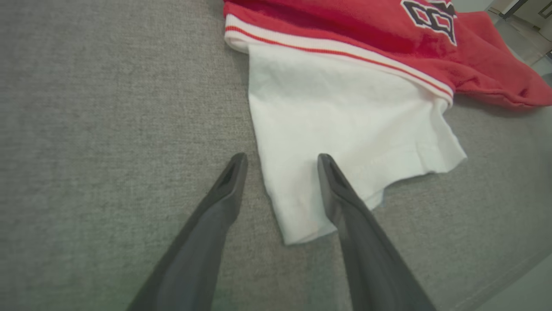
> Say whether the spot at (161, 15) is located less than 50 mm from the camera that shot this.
no
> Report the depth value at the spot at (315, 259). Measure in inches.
3.6 in
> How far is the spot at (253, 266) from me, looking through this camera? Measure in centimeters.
8.3 cm
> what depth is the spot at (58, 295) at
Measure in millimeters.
62 mm
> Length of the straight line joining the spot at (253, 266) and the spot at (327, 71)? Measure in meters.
0.105 m
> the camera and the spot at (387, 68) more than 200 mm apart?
no
